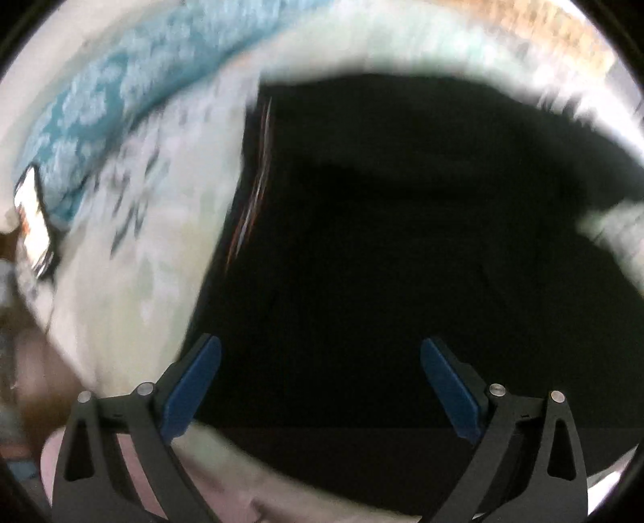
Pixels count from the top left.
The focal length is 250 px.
The straight-line distance between the bed seen at (133,282) and pixel (138,295) is 15 mm.
Taking depth into account, pixel (401,190) and pixel (215,87) are 299 mm apart.
Given pixel (235,286) and the bed seen at (133,282), the farther one from the lens is the bed seen at (133,282).
